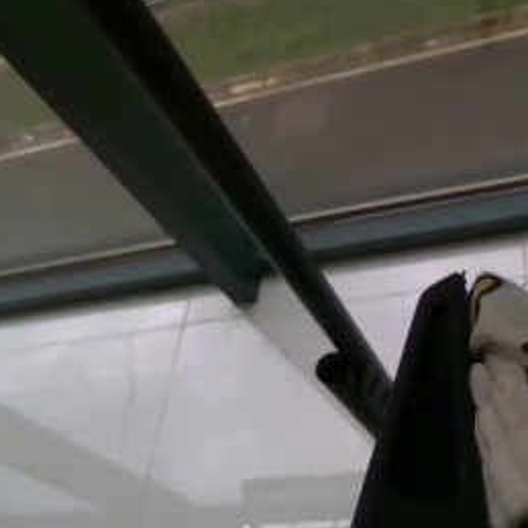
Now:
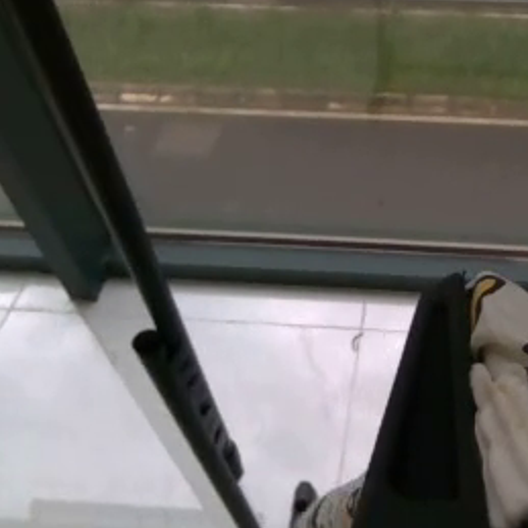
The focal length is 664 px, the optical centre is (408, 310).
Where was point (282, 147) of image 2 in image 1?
[403, 101]
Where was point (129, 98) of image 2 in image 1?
[238, 90]
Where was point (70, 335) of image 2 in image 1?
[241, 338]
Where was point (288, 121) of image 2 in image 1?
[403, 71]
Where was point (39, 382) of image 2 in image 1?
[225, 387]
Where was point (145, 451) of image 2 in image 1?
[336, 439]
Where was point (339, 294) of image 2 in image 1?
[492, 242]
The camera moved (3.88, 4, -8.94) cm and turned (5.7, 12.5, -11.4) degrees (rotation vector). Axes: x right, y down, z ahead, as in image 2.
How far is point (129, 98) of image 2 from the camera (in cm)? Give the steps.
Same point in image 1: (238, 90)
Lens distortion: small
With the camera's turn undone = (238, 90) rotated by (-5.7, -12.5, 11.4) degrees = (125, 102)
Disparity in x = 125 − 129 = -4 px, too small to triangulate
Depth by eye ≈ 130.0 cm
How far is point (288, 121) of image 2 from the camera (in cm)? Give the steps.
Same point in image 1: (403, 71)
Lens distortion: small
With the camera's turn undone = (403, 71) rotated by (-5.7, -12.5, 11.4) degrees = (300, 129)
Disparity in x = 300 − 288 = 12 px
Pixels from centre = 300 − 408 = -108 px
Depth = (focal length × move right − pixels from centre × move ahead) ÷ disparity = (664 × 3.88 − (-108) × (-8.94)) ÷ 12 = (2576.32 − 965.52) ÷ 12 = 1610.8 ÷ 12 = 134.2 cm
